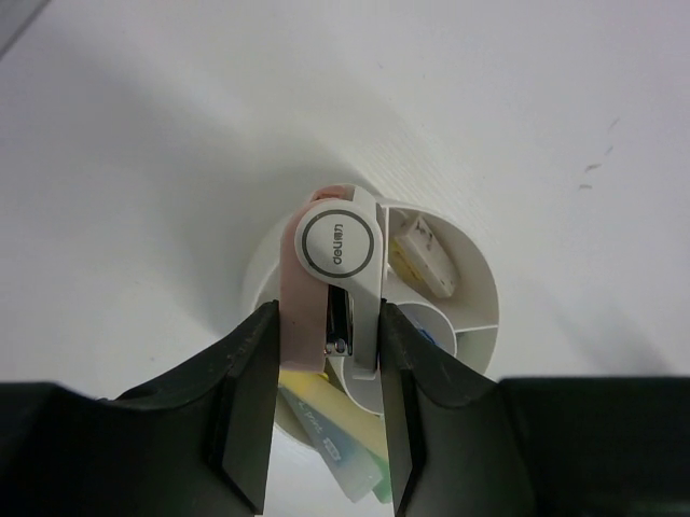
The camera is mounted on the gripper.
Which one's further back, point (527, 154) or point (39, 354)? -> point (527, 154)
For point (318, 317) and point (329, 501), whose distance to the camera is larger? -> point (329, 501)
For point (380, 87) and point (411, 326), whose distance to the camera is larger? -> point (380, 87)
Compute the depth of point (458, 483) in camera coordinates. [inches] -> 2.1
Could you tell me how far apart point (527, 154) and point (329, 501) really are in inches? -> 13.0
